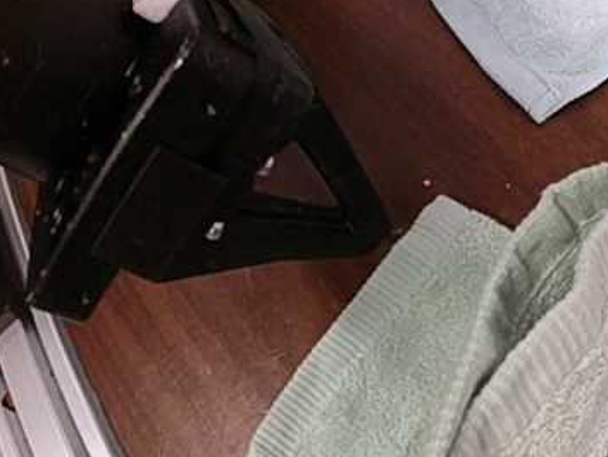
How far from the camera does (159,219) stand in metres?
0.104

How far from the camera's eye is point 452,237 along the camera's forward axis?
203 millimetres

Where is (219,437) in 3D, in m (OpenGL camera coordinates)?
(-0.034, -0.079, -0.214)

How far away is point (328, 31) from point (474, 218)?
5.19 inches

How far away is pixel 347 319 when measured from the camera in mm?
207

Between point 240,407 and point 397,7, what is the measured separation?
199 millimetres

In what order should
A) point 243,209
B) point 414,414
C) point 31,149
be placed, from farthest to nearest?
point 414,414, point 243,209, point 31,149

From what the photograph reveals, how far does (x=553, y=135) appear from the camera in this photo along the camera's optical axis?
8.71 inches

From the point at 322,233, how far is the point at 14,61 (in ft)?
0.331

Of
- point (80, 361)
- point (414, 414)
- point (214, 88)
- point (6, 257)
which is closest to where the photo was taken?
point (214, 88)

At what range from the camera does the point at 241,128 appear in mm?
103

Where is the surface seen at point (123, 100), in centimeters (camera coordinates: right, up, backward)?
(-3.5, 2.5, -10.9)

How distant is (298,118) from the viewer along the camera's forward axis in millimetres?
106

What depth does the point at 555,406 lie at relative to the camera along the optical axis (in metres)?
0.111

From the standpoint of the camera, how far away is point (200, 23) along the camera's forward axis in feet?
0.315

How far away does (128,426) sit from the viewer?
22.8 centimetres

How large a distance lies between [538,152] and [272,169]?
0.113 meters

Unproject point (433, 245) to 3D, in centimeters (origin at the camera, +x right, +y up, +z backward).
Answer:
(4.6, -0.6, -20.5)

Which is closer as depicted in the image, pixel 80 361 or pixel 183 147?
pixel 183 147

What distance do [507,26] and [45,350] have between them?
0.854ft

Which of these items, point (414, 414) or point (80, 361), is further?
point (80, 361)

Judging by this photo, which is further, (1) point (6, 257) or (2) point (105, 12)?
(1) point (6, 257)

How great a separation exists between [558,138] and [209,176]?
0.555 feet
